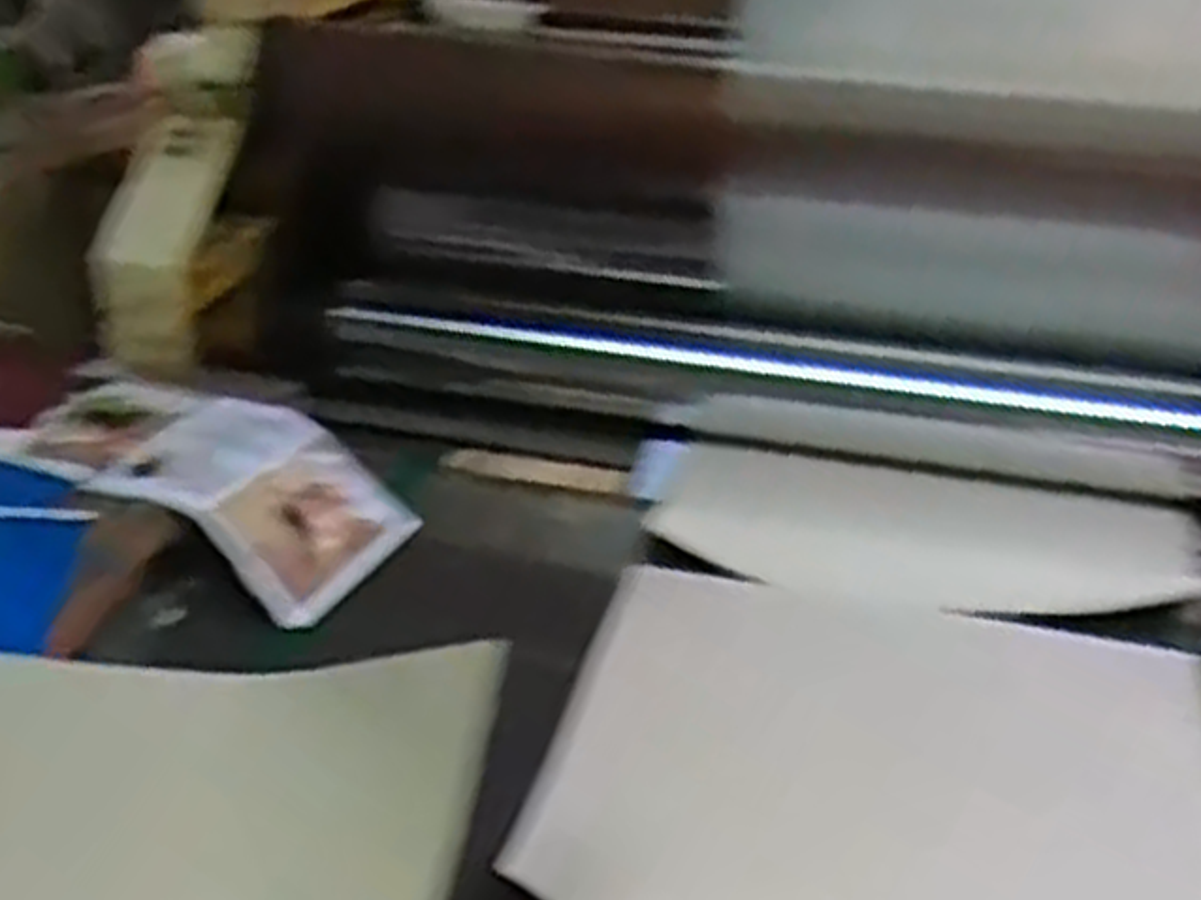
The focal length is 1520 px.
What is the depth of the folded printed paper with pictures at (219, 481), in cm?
123.1
